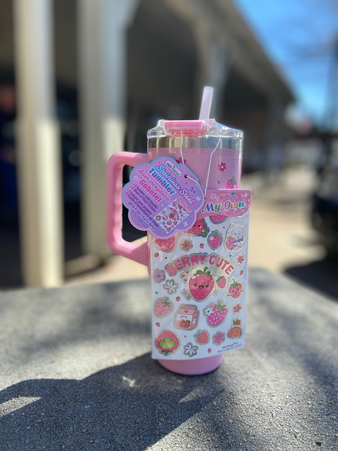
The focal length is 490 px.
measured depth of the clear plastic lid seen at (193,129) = 471 mm.
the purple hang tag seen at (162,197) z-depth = 474 mm.
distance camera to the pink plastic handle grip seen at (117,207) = 553 mm.
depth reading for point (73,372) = 530 mm.
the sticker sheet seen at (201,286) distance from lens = 499 mm.
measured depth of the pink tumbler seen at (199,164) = 479 mm.
